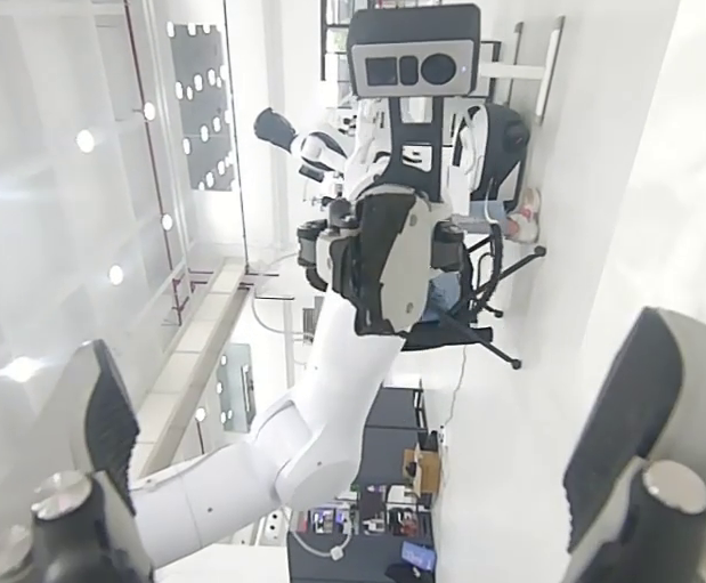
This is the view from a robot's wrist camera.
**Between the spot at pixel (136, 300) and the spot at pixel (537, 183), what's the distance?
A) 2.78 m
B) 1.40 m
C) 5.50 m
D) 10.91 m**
C) 5.50 m

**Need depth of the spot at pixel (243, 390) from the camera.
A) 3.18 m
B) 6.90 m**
B) 6.90 m

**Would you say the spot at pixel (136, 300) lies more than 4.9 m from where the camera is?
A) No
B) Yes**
B) Yes

